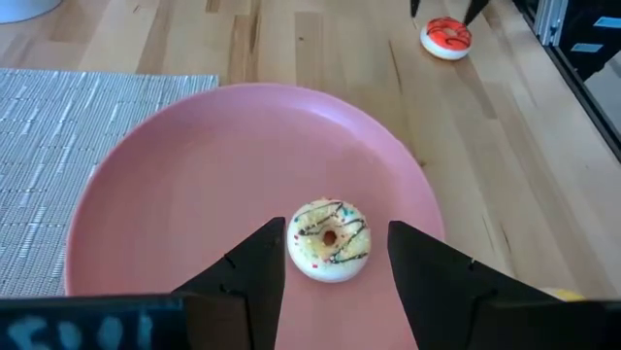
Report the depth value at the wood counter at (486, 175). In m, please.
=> Roughly 0.241 metres from the viewpoint.
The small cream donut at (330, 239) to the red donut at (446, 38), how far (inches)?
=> Approximately 9.6 inches.
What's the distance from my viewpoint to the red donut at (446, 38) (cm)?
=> That's 30.2 centimetres.
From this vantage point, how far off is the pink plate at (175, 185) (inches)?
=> Somewhere near 7.8 inches.
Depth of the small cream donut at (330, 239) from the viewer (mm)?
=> Roughly 176 millimetres from the viewpoint.
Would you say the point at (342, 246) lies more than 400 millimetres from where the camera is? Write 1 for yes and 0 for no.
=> 0
